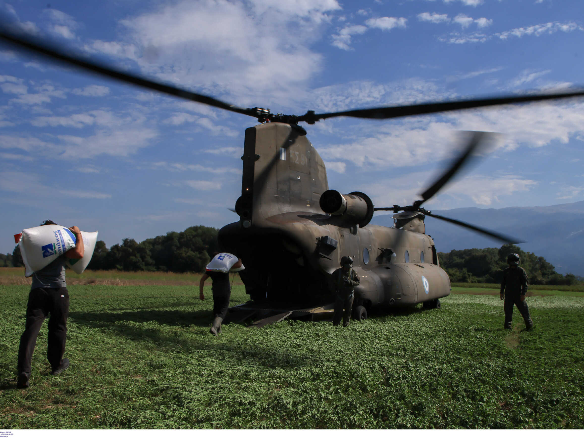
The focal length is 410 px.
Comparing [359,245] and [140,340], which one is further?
[359,245]

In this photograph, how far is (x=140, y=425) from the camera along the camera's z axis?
9.57 feet

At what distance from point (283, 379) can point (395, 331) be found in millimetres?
4027

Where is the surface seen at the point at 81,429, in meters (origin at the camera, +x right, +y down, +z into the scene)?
(-1.49, 1.49, 2.84)

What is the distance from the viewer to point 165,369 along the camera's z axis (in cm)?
438

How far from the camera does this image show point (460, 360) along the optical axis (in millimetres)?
5249

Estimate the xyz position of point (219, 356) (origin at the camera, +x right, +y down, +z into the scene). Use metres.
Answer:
(-0.91, 1.71, 5.04)

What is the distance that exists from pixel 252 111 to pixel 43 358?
5.69 metres

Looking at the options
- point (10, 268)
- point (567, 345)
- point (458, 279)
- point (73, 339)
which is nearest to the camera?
point (73, 339)

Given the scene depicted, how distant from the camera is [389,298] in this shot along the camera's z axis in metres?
9.97

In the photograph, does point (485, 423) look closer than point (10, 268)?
Yes

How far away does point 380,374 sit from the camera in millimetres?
4374

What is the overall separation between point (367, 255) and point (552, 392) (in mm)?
6843

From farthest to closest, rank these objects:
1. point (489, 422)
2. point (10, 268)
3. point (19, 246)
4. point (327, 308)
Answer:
point (10, 268), point (327, 308), point (19, 246), point (489, 422)

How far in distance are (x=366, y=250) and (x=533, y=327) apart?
4.01 m

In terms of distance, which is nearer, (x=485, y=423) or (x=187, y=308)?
(x=485, y=423)

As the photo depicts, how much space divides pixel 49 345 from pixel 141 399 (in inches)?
51.8

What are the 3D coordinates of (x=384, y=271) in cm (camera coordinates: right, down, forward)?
(233, 131, 1040)

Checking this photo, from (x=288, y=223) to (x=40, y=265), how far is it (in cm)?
500

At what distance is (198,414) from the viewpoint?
3.14 m

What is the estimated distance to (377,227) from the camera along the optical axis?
11921 millimetres

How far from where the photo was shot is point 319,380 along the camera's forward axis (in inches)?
163

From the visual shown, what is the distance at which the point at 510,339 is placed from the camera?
7292mm
